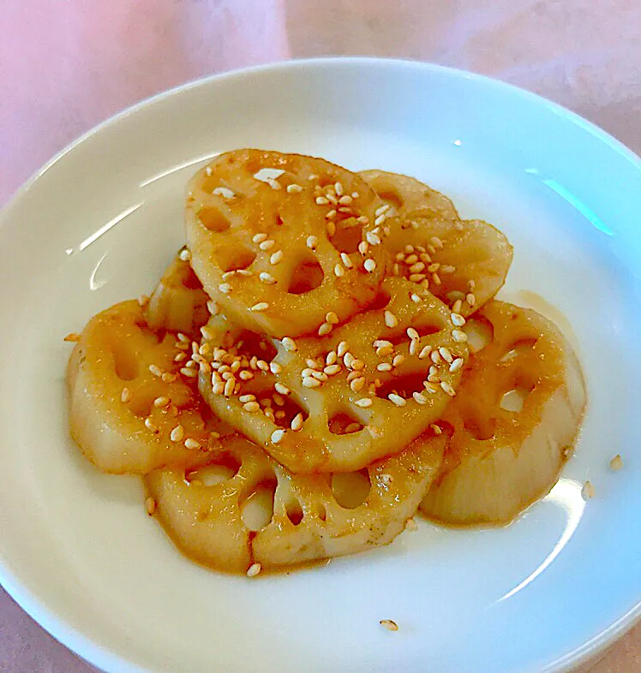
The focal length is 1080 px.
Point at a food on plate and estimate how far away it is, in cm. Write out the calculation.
Pixel: (325, 368)
Edges: (68, 372), (578, 364)
Size in the image = √((578 - 68)² + (372 - 364)²) = 510 px
True size ≈ 9.7 cm
Depth = focal length × true size / size in the image = 1080 × 9.7 / 510 = 20.5 cm
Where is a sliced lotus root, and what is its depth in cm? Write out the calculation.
Pixel: (286, 507)
Edges: (155, 515), (422, 494)
Size in the image = √((422 - 155)² + (515 - 494)²) = 268 px
True size ≈ 4.9 cm
Depth = focal length × true size / size in the image = 1080 × 4.9 / 268 = 19.7 cm
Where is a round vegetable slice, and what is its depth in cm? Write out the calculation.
Pixel: (508, 419)
Edges: (474, 523), (539, 316)
Size in the image = √((539 - 474)² + (523 - 316)²) = 217 px
True size ≈ 4.2 cm
Depth = focal length × true size / size in the image = 1080 × 4.2 / 217 = 20.9 cm
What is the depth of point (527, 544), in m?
0.197
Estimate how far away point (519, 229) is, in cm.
24.4
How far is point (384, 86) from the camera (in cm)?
26.2
